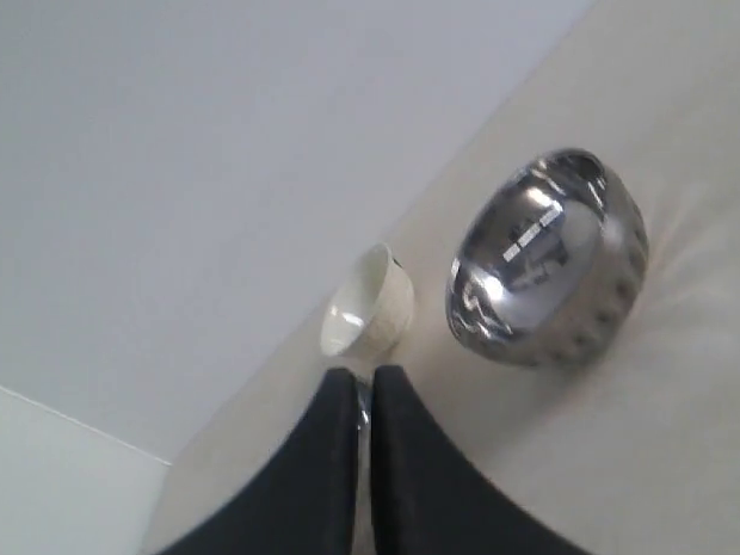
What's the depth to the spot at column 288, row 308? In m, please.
0.860 meters
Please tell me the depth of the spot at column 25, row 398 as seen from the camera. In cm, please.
98.3 centimeters
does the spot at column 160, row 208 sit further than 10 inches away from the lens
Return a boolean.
true
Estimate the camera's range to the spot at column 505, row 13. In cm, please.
59.2 centimeters
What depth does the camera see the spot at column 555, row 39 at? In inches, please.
24.0 inches
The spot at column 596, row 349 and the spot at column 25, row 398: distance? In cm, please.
96.5 centimeters
